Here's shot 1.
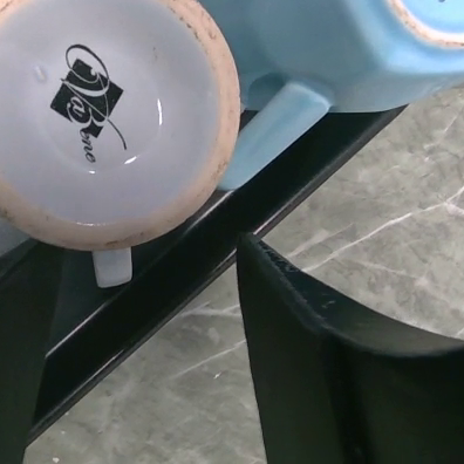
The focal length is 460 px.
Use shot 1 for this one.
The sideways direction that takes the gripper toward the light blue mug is right.
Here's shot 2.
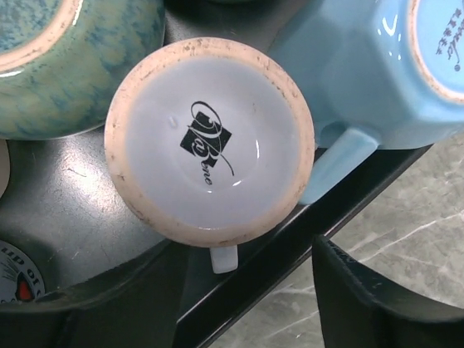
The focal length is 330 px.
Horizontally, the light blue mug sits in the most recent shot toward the right.
